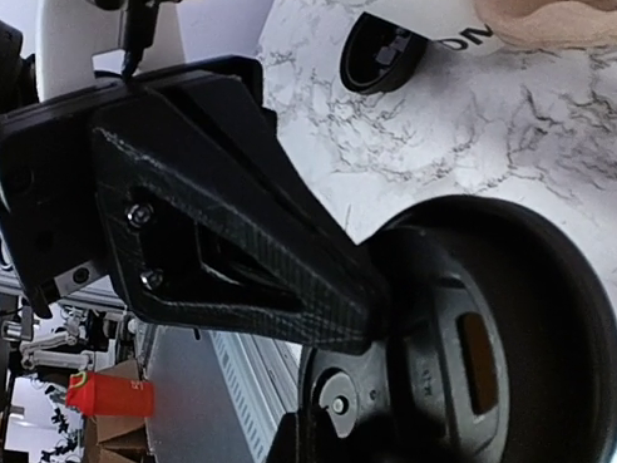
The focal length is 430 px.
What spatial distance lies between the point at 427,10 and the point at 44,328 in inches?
55.33

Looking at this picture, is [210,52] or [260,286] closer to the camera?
[260,286]

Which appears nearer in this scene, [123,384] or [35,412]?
[123,384]

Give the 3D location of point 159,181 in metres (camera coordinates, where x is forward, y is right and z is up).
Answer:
(0.091, -0.033, 0.011)

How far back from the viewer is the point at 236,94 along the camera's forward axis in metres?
0.113

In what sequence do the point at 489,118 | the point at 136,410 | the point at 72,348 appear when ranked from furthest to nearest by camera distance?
the point at 72,348 → the point at 136,410 → the point at 489,118

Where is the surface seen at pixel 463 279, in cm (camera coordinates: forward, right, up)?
(7.1, 2.6, -0.8)

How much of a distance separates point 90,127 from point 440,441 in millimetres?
102

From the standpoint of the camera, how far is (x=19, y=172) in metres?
0.088

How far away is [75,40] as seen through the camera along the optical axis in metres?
0.103

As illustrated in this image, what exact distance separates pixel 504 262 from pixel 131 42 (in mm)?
106

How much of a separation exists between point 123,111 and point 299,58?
0.413m

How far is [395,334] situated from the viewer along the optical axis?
8.9cm

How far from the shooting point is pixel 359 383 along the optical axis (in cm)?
9.6

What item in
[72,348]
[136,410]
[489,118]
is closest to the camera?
[489,118]

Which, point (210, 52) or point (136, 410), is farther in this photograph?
point (136, 410)

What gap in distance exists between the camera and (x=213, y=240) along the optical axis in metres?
0.123

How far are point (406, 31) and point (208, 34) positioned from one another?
0.442 metres

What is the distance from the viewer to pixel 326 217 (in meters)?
0.093

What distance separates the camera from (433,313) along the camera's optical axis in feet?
0.258

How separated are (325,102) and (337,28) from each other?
8.4 cm

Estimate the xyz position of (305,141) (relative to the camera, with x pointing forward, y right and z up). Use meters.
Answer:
(0.417, -0.003, 0.088)

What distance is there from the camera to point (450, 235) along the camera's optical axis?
81 millimetres
